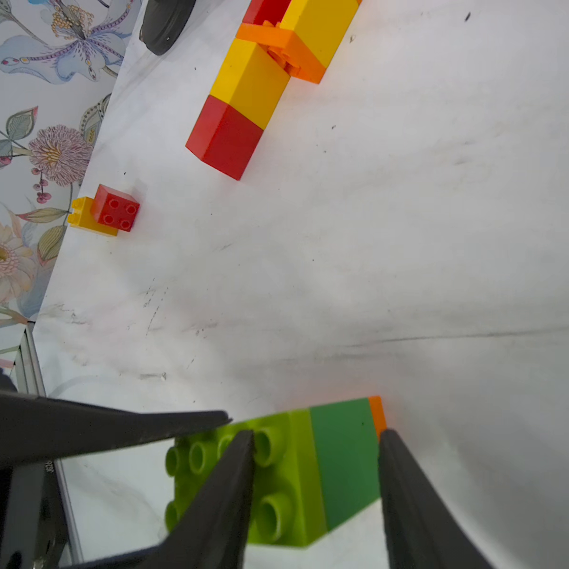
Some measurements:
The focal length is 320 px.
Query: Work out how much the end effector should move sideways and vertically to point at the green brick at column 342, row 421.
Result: 0.8 cm right; 0.1 cm up.
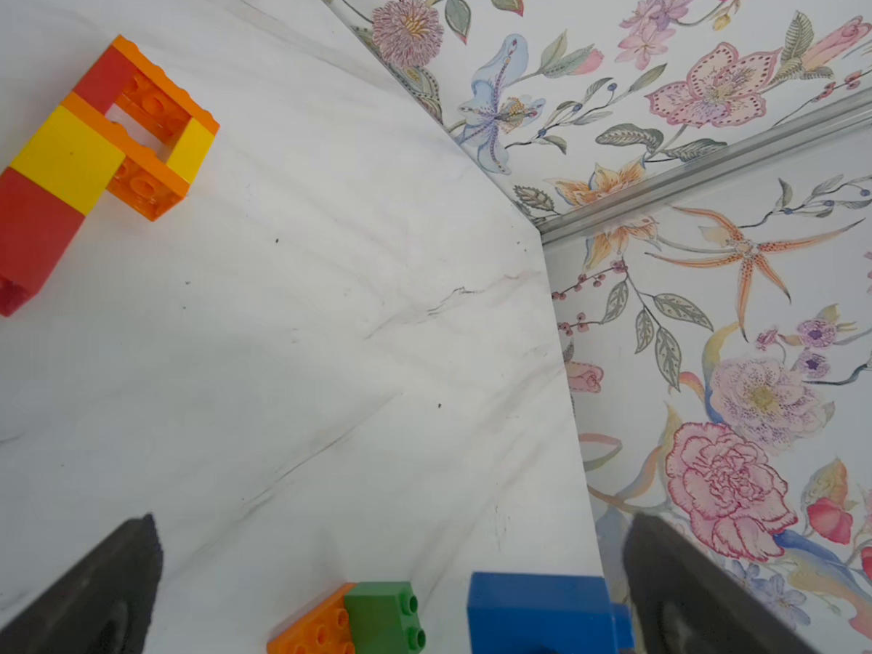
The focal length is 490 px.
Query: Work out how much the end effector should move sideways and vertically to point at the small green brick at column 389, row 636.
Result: 0.3 cm left; 19.0 cm down.
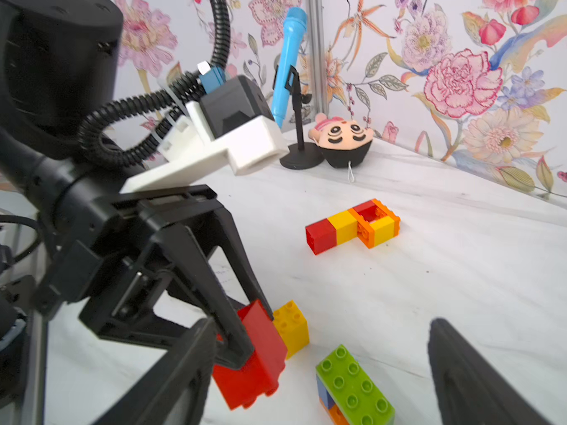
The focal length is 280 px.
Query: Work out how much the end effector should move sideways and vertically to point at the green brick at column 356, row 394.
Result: 2.8 cm right; 15.9 cm down.
